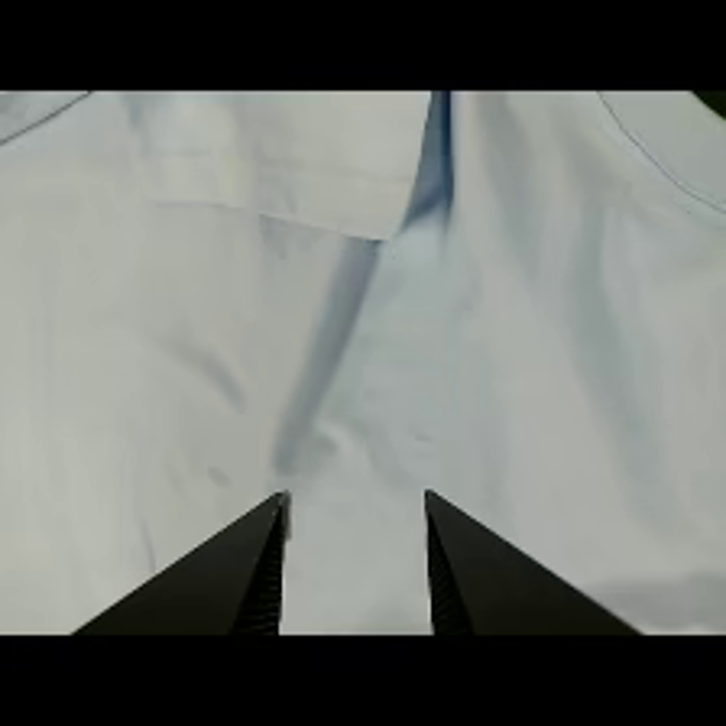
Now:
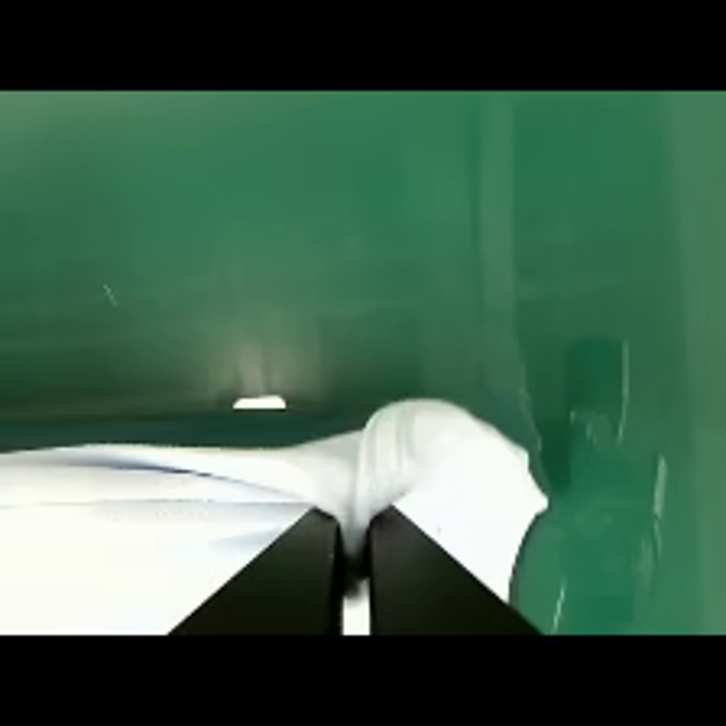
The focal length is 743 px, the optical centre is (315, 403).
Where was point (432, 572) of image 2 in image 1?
on the gripper
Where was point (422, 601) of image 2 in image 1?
on the gripper
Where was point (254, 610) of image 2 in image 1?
on the gripper
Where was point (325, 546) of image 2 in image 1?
on the gripper
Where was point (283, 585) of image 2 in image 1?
on the gripper
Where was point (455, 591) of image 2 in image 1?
on the gripper
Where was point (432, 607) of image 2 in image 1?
on the gripper
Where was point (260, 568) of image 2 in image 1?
on the gripper
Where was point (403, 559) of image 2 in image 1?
on the gripper
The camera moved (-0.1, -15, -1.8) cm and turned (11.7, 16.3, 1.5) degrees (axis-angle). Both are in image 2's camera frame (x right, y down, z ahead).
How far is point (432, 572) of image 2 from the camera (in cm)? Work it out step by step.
Match in image 1: it moves with the camera, so can't triangulate
Estimated depth ≈ 12.2 cm
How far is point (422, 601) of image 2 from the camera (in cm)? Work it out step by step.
Match in image 1: it moves with the camera, so can't triangulate
Estimated depth ≈ 11.2 cm
